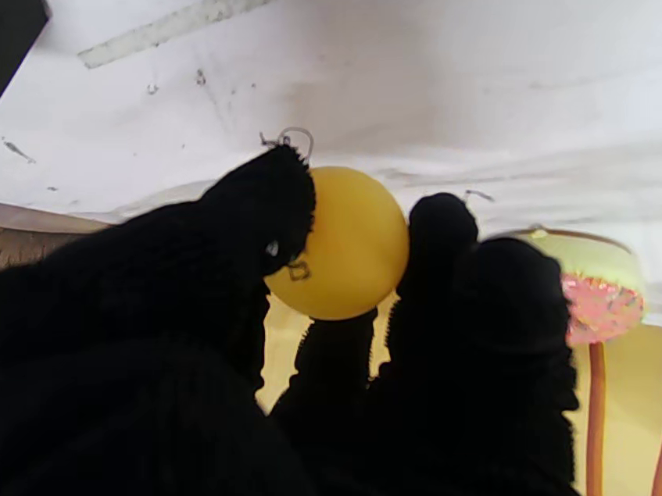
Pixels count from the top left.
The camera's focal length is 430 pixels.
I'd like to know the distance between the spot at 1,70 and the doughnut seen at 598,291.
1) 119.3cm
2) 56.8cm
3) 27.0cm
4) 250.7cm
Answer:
3)
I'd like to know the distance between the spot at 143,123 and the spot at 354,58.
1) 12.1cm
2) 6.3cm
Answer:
1)
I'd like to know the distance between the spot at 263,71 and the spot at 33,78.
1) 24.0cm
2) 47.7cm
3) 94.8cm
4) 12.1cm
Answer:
4)
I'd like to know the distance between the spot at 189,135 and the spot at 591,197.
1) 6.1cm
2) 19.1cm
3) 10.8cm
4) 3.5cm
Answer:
2)
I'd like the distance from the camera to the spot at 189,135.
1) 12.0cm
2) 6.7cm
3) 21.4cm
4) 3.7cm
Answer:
3)
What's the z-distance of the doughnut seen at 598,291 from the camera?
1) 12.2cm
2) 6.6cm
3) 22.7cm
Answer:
3)
